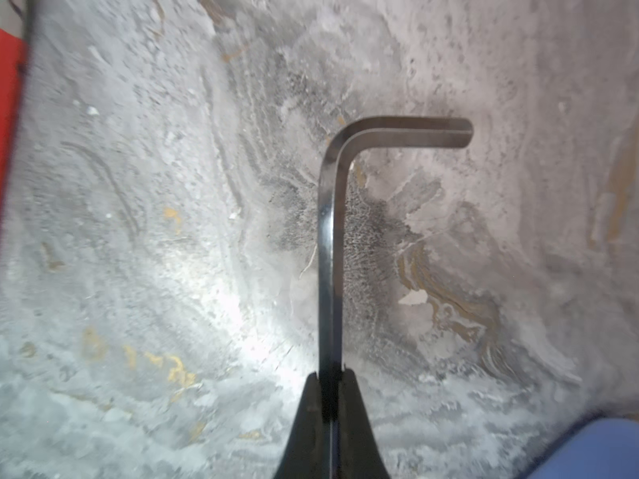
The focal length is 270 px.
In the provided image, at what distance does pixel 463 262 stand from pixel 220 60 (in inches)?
5.17

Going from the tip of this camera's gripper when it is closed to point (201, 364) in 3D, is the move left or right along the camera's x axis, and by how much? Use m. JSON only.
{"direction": "left", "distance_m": 0.058}

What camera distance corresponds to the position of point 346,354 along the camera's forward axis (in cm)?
12.8

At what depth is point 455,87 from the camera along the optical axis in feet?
0.351

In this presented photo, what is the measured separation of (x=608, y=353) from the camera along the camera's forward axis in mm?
122

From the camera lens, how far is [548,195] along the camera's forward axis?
112mm

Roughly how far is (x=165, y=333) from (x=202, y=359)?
0.069 feet

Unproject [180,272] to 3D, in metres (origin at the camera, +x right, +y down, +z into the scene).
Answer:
(-0.064, 0.014, 0.125)

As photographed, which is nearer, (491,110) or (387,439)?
(491,110)

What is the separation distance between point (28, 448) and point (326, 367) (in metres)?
0.178

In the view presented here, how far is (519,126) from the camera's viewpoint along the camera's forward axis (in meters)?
0.108

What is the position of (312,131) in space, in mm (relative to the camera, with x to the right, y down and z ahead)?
(-3, -43, 112)

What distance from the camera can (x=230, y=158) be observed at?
0.380ft

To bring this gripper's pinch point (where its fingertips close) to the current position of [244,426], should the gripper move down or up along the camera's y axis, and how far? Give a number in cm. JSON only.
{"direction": "down", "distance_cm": 4.0}

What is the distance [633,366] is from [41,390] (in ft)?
0.945

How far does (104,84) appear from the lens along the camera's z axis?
11.3 cm

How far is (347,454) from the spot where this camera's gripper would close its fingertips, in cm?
3.4

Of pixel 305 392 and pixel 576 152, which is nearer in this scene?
pixel 305 392

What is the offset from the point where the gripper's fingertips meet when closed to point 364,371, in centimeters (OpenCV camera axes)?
(2.1, 1.0, 3.4)

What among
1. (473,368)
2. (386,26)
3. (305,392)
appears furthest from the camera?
(473,368)

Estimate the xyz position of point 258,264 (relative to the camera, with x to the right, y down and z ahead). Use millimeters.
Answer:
(-28, 10, 123)

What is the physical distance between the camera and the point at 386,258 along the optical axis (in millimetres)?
120

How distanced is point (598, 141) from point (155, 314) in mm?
207

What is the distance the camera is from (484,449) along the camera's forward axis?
13.3 centimetres

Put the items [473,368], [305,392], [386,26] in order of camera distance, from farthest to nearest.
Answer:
[473,368] → [386,26] → [305,392]

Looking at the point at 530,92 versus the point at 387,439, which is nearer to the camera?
the point at 530,92

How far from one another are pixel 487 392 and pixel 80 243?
0.664 feet
